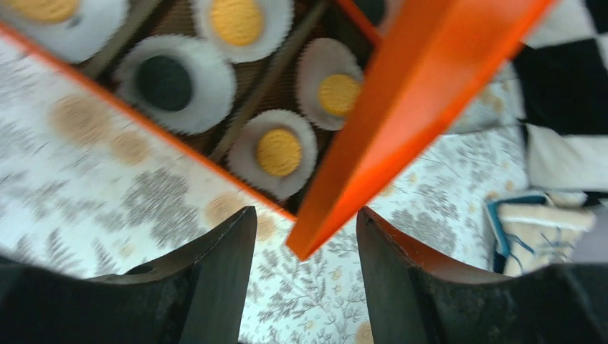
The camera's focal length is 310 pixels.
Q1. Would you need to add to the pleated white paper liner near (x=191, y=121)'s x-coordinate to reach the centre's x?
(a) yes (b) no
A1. a

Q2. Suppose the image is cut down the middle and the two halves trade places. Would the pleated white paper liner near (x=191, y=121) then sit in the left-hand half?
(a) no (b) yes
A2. a

